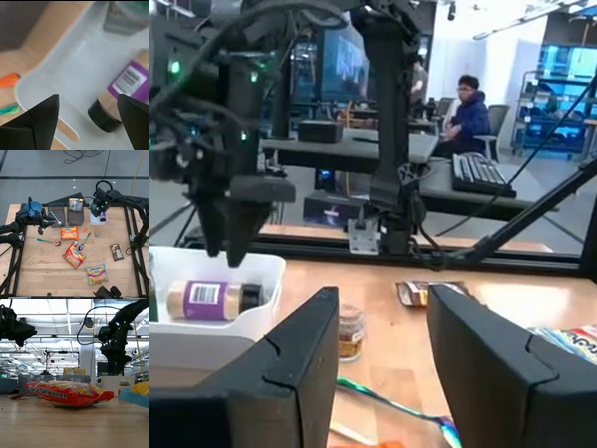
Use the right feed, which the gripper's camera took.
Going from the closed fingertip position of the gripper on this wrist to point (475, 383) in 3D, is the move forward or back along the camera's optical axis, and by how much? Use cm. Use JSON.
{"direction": "back", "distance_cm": 3.2}

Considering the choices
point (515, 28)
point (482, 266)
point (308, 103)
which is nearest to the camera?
point (482, 266)

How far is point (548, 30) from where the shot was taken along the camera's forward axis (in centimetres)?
513.4

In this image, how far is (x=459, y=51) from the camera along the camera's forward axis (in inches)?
202.34

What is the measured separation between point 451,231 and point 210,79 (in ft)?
2.384

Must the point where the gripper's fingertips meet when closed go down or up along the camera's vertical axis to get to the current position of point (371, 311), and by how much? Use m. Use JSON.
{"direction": "down", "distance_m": 0.103}

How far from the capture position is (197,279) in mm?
505

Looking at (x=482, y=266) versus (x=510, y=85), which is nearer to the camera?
(x=482, y=266)

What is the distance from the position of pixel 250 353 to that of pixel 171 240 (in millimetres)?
3143

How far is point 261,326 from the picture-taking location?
403 mm

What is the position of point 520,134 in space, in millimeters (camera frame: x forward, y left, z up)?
(5417, -1912, 1177)

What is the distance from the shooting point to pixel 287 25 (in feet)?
1.316

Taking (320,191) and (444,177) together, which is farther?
(320,191)

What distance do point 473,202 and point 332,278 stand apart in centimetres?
48.8

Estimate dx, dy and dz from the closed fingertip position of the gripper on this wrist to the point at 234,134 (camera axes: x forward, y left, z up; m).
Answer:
(0.281, 0.140, 0.110)

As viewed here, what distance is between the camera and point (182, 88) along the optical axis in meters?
0.346

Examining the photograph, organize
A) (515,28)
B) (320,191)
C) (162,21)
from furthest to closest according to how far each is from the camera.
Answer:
(515,28) → (320,191) → (162,21)

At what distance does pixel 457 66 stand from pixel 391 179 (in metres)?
5.004

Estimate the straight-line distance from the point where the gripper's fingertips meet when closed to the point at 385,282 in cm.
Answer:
55.3

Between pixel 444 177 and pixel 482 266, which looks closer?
pixel 482 266

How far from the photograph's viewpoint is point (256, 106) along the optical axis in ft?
1.323

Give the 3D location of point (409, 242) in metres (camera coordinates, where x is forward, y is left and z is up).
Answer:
(0.738, -0.065, -0.033)

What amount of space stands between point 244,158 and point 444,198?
689 mm

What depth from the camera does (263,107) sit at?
41.5cm

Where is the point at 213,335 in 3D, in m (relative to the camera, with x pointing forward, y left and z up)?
(0.387, 0.159, -0.111)

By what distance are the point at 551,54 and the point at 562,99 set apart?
58.7cm

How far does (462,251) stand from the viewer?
2.418 feet
